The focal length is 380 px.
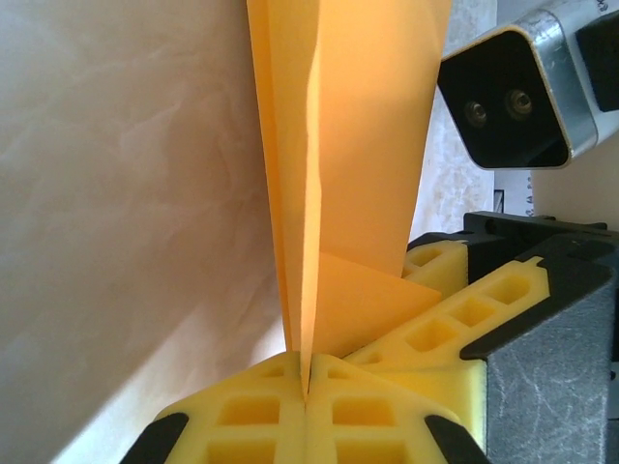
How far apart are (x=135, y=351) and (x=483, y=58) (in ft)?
0.400

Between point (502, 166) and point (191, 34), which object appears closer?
point (191, 34)

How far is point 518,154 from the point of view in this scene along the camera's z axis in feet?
0.376

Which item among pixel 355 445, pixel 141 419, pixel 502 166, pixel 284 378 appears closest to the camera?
pixel 355 445

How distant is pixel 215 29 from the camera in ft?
0.345

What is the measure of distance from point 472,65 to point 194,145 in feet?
0.272

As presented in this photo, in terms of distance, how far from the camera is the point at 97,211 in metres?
0.083

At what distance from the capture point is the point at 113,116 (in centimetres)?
8.4

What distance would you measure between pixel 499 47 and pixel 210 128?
0.081m

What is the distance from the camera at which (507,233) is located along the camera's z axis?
0.436 ft

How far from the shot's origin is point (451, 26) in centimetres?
29.5

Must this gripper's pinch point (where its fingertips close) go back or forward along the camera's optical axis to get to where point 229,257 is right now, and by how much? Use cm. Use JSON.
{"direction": "forward", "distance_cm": 2.5}

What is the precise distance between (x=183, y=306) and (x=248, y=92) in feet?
0.221

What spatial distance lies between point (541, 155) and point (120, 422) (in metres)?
0.134

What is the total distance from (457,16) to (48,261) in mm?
346

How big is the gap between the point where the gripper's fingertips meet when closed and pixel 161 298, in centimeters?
4.2

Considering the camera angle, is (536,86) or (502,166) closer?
(536,86)

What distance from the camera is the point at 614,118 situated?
3.88 inches

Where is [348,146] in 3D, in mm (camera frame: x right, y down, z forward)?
(13, -25, 108)

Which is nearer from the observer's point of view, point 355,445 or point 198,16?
point 355,445

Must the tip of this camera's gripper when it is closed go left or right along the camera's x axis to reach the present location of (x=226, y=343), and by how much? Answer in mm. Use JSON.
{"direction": "left", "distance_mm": 25}

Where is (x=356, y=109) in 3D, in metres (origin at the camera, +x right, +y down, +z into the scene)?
(0.015, -0.035, 0.106)

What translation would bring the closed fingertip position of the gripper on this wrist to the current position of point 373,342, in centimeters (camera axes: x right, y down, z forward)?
(1.7, -0.7, 0.2)

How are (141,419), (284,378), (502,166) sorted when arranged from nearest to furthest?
(284,378)
(141,419)
(502,166)

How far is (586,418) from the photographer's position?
0.282ft

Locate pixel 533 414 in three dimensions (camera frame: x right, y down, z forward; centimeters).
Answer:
(5.0, 3.9, 8.2)

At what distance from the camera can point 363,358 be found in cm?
9.3
